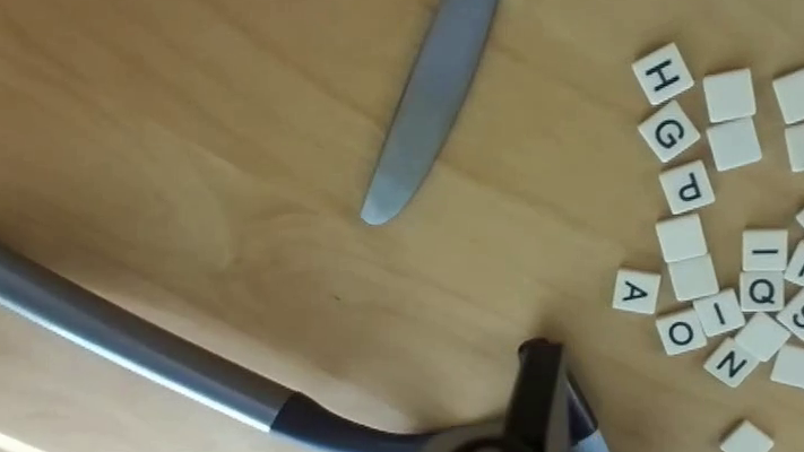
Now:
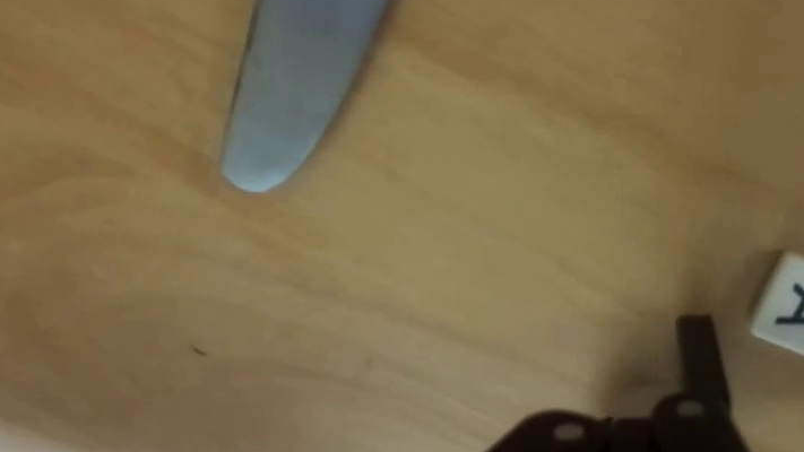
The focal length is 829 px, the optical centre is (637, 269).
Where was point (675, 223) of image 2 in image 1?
[566, 247]
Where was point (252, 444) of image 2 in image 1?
[359, 346]
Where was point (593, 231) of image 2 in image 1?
[528, 249]
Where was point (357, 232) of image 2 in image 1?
[419, 244]
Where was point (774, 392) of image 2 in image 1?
[619, 331]
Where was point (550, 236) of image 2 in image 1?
[508, 251]
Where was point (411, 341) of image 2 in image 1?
[441, 298]
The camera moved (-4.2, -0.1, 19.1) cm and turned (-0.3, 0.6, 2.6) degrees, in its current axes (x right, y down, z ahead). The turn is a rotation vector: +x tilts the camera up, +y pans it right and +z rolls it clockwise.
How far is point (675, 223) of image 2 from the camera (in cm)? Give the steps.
Same point in image 1: (566, 247)
Lens distortion: small
With the camera's turn undone = (566, 247) rotated by (0.3, -0.6, -2.6) degrees = (556, 246)
Disparity in x = 556 - 675 = -119 px
Pixels from centre = 556 - 637 = -81 px
Depth = (focal length * move right - pixels from centre * move ahead) / disparity = (829 * (-4.2) - (-81) * 19.1) / (-119) = (-3481.8 - (-1547.1)) / (-119) = -1934.7 / (-119) = 16.3 cm
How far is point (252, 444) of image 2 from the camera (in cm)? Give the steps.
Same point in image 1: (359, 346)
Lens distortion: small
With the camera's turn undone = (359, 346) rotated by (0.3, -0.6, -2.6) degrees = (353, 355)
Disparity in x = 353 - 252 = 101 px
Pixels from centre = 353 - 637 = -284 px
Depth = (focal length * move right - pixels from centre * move ahead) / disparity = (829 * (-4.2) - (-284) * 19.1) / 101 = (-3481.8 - (-5424.4)) / 101 = 1942.6 / 101 = 19.2 cm
